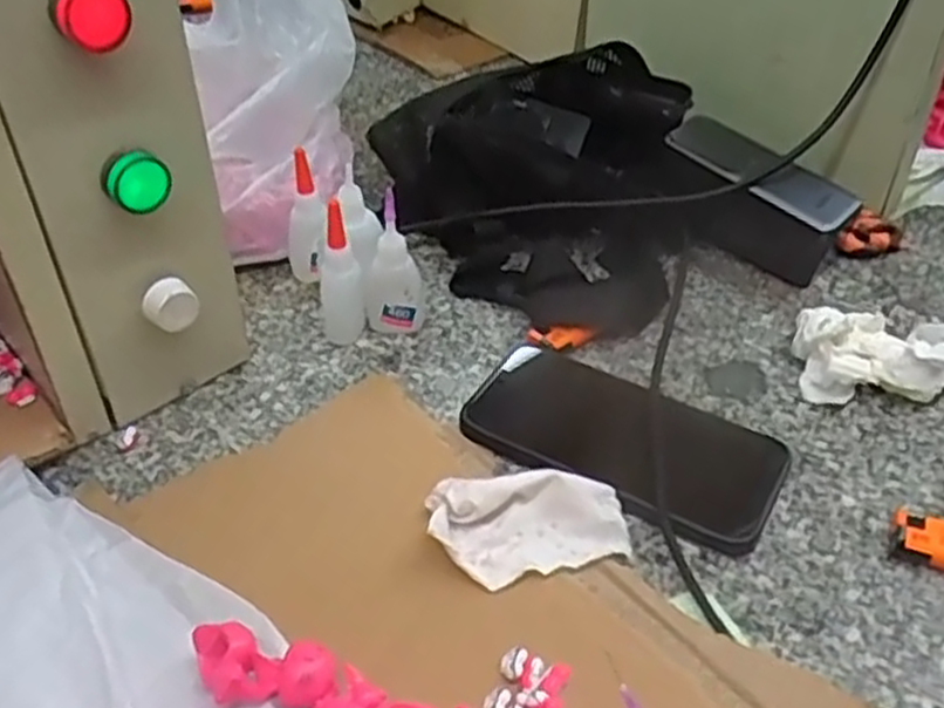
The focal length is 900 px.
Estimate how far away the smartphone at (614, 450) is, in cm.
47.5
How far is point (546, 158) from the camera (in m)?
0.586
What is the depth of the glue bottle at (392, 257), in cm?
54.0
